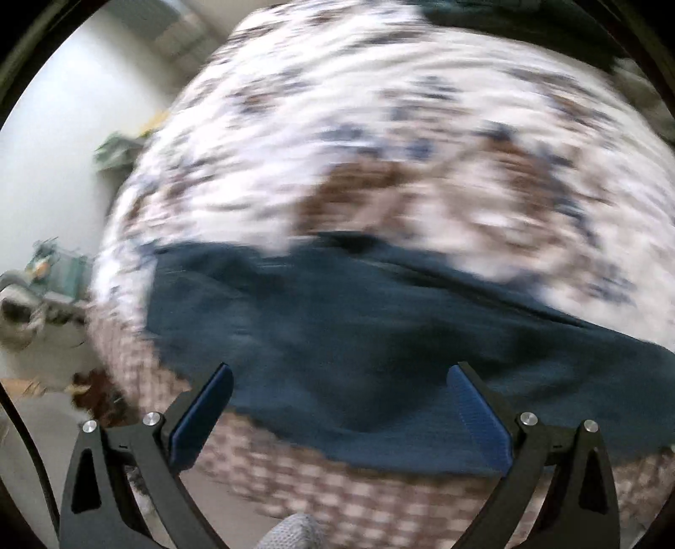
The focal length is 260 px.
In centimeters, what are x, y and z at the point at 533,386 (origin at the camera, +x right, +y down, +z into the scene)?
(16.1, 8.2, 15.9)

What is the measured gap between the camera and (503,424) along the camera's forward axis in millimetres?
61

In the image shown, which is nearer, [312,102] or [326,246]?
[326,246]

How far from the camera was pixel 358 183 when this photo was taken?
267 millimetres

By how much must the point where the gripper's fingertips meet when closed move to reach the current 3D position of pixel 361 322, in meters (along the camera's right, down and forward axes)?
(0.019, -0.005, 0.089)

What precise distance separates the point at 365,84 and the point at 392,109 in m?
0.086

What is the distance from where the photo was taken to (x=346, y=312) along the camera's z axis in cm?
22.6

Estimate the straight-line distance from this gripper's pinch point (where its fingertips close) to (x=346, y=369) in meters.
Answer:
0.088

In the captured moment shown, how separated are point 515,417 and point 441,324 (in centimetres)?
13.7

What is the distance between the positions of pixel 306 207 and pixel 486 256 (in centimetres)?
19.7

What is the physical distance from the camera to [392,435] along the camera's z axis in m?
0.184

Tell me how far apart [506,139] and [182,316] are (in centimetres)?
46.1

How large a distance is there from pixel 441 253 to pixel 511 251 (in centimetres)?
7.3

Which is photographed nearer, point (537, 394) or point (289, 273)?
point (537, 394)

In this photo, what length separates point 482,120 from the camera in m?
0.239

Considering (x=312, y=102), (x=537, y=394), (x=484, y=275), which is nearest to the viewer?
(x=537, y=394)

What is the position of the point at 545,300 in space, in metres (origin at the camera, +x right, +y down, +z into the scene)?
(0.195, 0.013, 0.189)

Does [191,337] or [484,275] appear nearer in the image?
[484,275]

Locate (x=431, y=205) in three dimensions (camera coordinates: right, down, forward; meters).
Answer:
(0.091, -0.081, 0.237)

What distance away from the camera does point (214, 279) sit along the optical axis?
27.9 centimetres

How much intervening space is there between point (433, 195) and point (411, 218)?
0.117 ft

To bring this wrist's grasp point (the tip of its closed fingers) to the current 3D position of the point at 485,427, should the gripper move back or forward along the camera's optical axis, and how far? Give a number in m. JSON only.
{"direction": "back", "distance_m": 0.061}

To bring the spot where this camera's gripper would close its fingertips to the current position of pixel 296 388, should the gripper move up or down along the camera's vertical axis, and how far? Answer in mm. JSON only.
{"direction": "down", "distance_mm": 57}

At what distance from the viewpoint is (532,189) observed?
0.211 meters

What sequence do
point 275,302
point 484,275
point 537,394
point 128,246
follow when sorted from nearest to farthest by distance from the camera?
1. point 537,394
2. point 484,275
3. point 275,302
4. point 128,246

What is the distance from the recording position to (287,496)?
0.671ft

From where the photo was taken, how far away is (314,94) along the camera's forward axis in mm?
336
